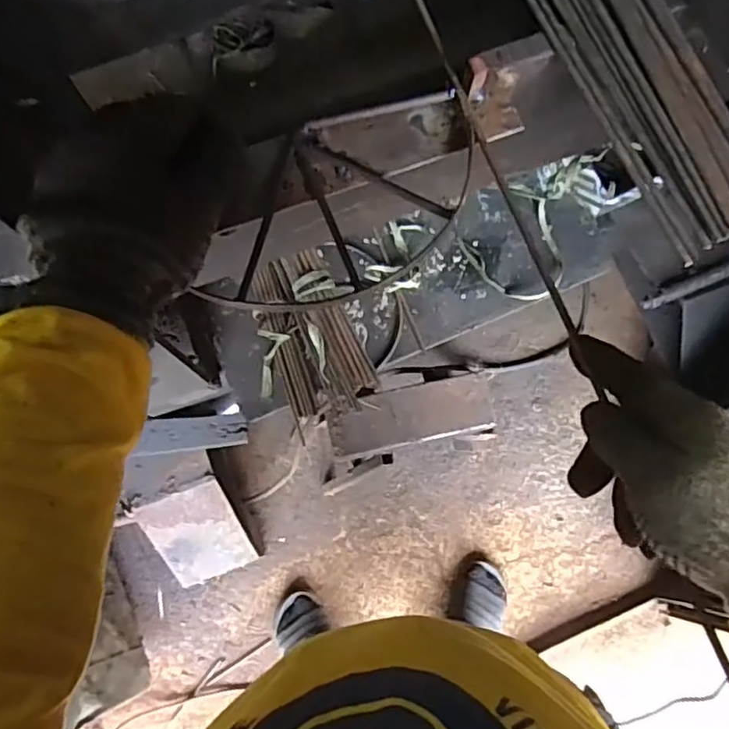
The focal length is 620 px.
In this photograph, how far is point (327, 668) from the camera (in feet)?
1.08

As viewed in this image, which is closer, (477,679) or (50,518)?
(50,518)

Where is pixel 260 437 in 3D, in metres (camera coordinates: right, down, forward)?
(-0.222, 0.162, 1.340)

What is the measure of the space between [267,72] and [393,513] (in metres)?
1.05

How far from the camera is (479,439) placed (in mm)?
1328

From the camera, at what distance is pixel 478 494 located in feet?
4.27

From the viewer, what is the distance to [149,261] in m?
0.35

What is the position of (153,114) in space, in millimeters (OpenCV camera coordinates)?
(-123, -145, 380)

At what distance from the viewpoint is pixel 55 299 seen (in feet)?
1.07

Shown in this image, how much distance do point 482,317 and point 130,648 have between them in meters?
0.88

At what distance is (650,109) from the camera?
0.41m

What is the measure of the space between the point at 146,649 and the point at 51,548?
1.14m

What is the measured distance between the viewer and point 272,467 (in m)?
1.34

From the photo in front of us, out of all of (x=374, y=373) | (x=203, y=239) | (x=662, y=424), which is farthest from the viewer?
(x=374, y=373)

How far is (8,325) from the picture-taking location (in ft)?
1.05

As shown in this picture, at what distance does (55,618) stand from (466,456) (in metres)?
1.11

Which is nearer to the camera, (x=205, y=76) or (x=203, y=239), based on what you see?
(x=203, y=239)

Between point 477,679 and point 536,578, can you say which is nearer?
point 477,679

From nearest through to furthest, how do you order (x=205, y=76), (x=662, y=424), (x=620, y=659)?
(x=662, y=424), (x=620, y=659), (x=205, y=76)

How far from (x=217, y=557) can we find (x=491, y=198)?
2.674ft

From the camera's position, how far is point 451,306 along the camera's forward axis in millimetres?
977

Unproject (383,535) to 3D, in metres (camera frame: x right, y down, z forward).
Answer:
(0.041, 0.366, 1.294)

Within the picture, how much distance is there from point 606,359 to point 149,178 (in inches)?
10.96
